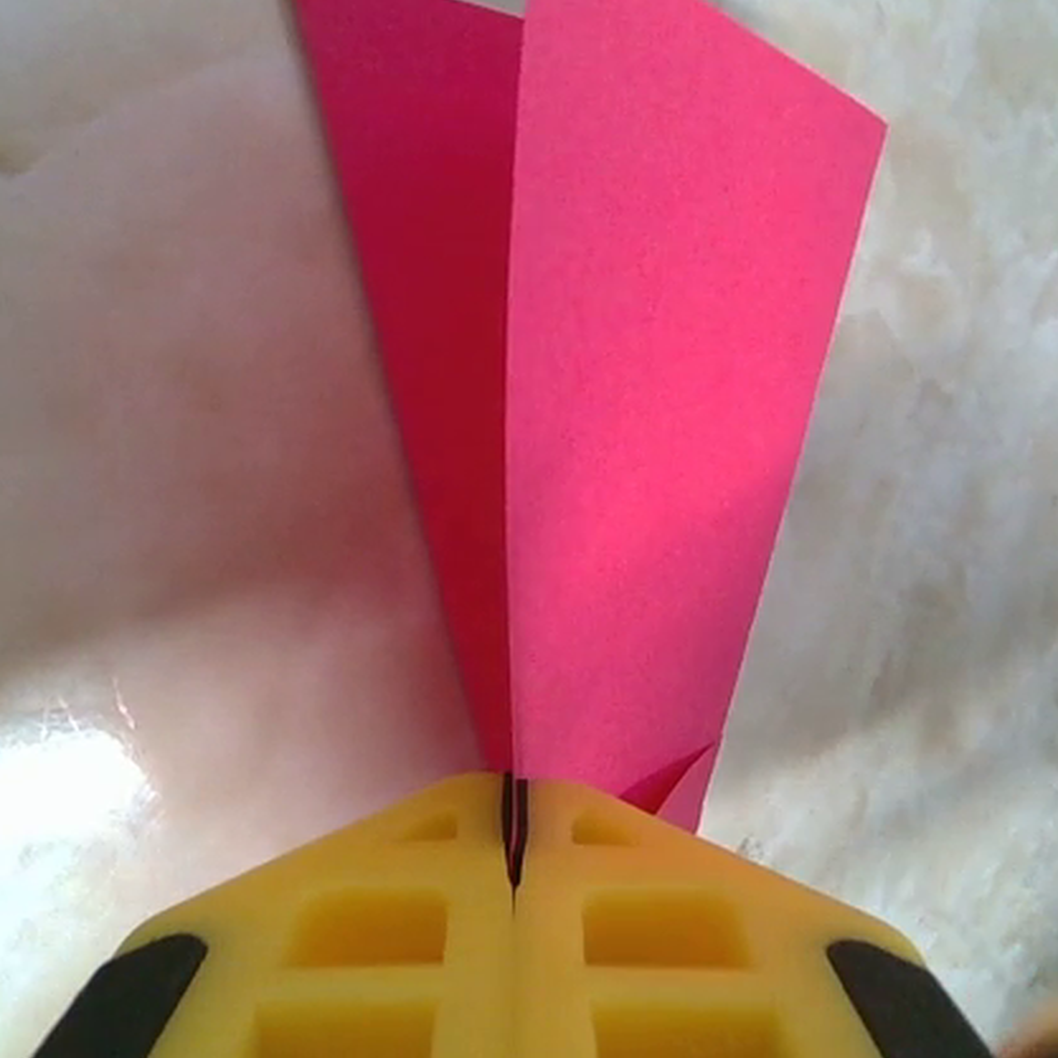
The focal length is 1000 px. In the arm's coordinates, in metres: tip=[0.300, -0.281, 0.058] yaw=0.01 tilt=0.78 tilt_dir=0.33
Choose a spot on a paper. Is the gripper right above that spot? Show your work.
Paper: pixel (607, 194)
Spot straight below the gripper: (274, 681)
Error right in the picture ≈ 0.050 m
Error up in the picture ≈ 0.060 m
Picture right, in the arm's axes = (cos(yaw), sin(yaw)) = (cos(0.01), sin(0.01)) = (1.000, 0.010)
Picture up, in the arm's axes = (-sin(yaw), cos(yaw)) = (-0.010, 1.000)
Move = error right × picture right + error up × picture up = 0.050 × (1.000, 0.010) + 0.060 × (-0.010, 1.000) = (0.049, 0.060) m
New position = tip + move = (0.300, -0.281) + (0.049, 0.060) = (0.349, -0.221) m
Length of the move = √(0.049² + 0.060²) = 0.077 m
Lined up (within 0.02 m)? 0.077 ≥ 0.02, so no
